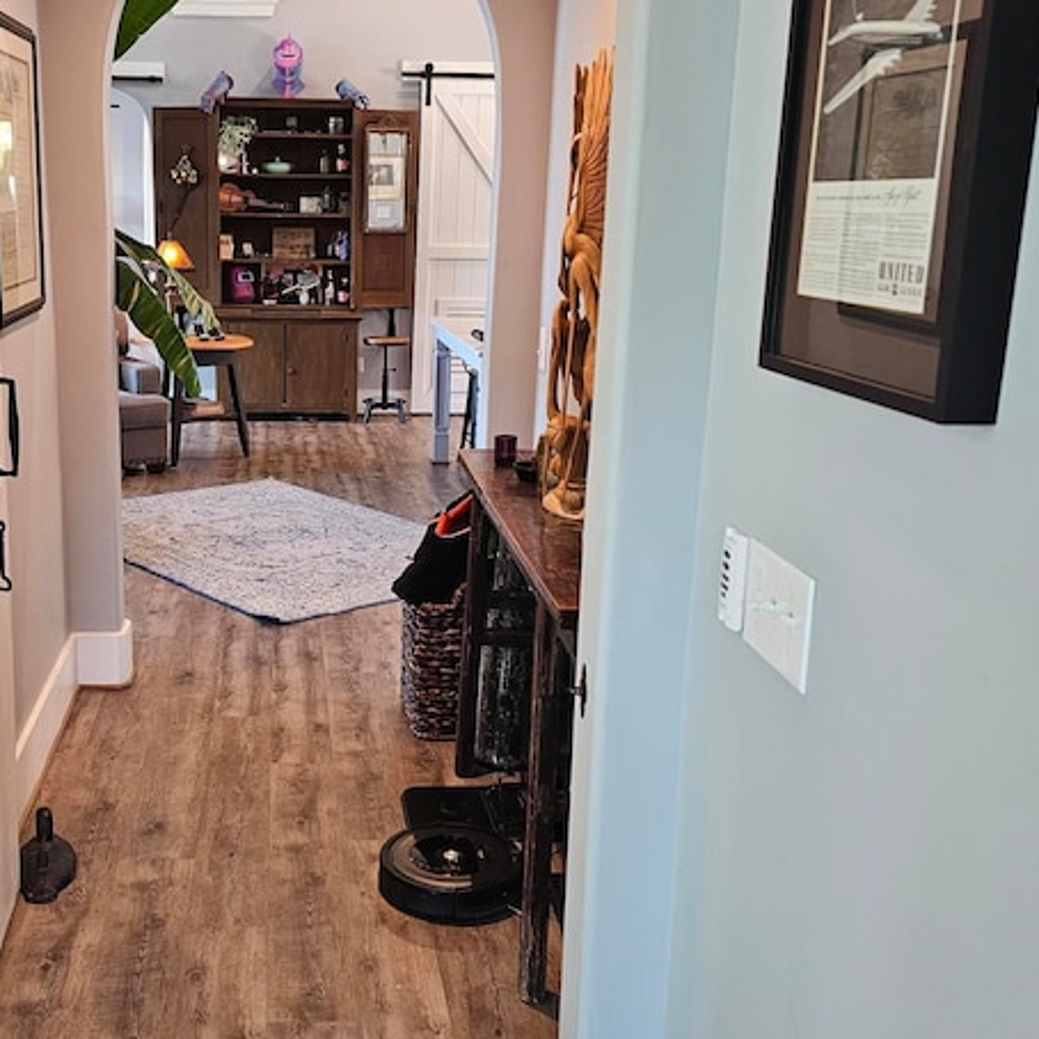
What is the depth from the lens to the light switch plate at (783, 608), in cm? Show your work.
Edge pixels: (752, 541), (803, 693)
True size across the line of sight ≈ 16.9 cm
Size in the image = √((803 − 752)² + (693 − 541)²) = 160 px
Focal length ≈ 1260 px
Distance = focal length × true size / size in the image = 1260 × 16.9 / 160 = 133.1 cm
